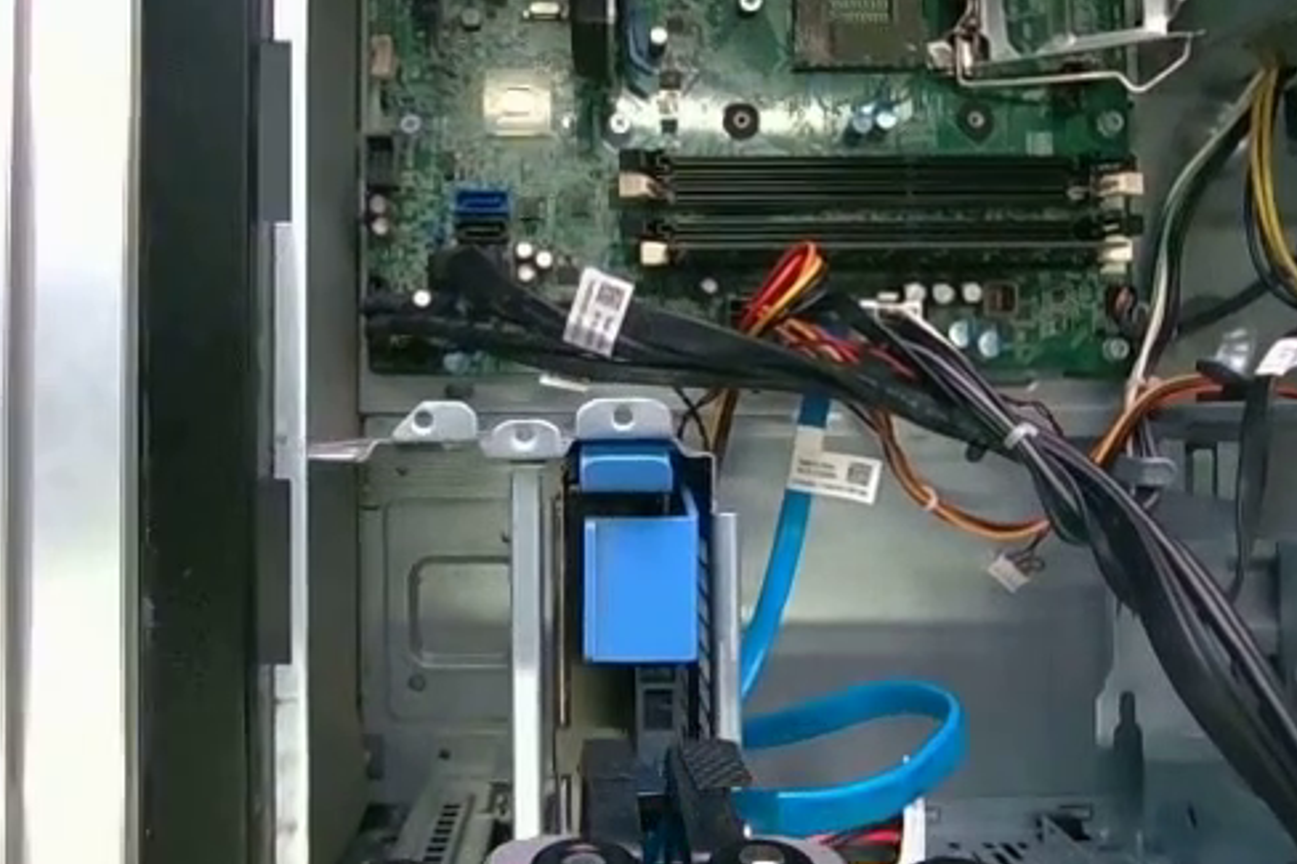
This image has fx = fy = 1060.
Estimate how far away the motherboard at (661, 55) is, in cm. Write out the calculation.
True size ≈ 23.0 cm
Edges: (368, 55), (1104, 55)
Size in pixels = 1104 - 368 = 736 px
Distance = focal length × true size / size in pixels = 1060 × 23.0 / 736 = 33.1 cm
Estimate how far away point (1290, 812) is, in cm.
21.8
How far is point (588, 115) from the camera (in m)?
0.34
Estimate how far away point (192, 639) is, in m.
0.17
